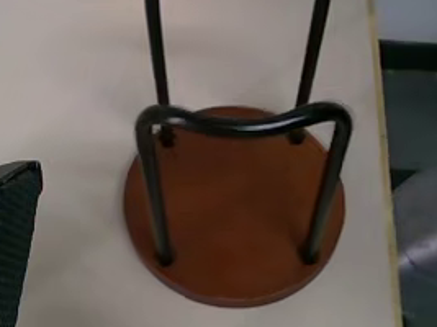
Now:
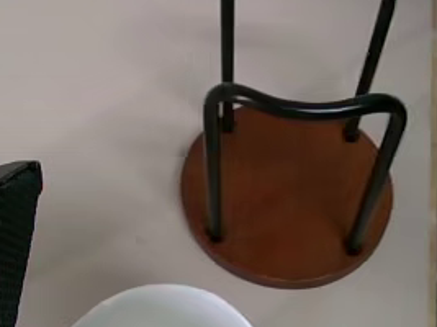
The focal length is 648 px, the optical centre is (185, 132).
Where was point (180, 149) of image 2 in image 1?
[119, 170]
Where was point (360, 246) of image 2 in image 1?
[317, 253]
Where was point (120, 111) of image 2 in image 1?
[52, 135]
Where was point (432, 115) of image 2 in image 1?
[378, 104]
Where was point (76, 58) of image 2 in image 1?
[0, 81]
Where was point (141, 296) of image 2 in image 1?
out of view
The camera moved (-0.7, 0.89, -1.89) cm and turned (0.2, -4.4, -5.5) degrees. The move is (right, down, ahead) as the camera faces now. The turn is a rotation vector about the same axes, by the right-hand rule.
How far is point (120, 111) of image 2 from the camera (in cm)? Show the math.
Same point in image 1: (52, 135)
Lens distortion: small
With the camera's turn undone = (52, 135) rotated by (-0.2, 4.4, 5.5) degrees = (103, 127)
Shift in x = 103 - 120 = -17 px
Pixels from centre = 103 - 185 = -82 px
Depth = (focal length × move right - pixels from centre × move ahead) / shift = (648 × (-0.7) - (-82) × (-1.89)) / (-17) = (-453.6 - 154.98) / (-17) = -608.58 / (-17) = 35.8 cm
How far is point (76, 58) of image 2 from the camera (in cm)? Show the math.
Same point in image 1: (0, 81)
Lens distortion: small
With the camera's turn undone = (0, 81) rotated by (-0.2, 4.4, 5.5) degrees = (58, 69)
Shift in x = 58 - 76 = -18 px
Pixels from centre = 58 - 185 = -127 px
Depth = (focal length × move right - pixels from centre × move ahead) / shift = (648 × (-0.7) - (-127) × (-1.89)) / (-18) = (-453.6 - 240.03) / (-18) = -693.63 / (-18) = 38.5 cm
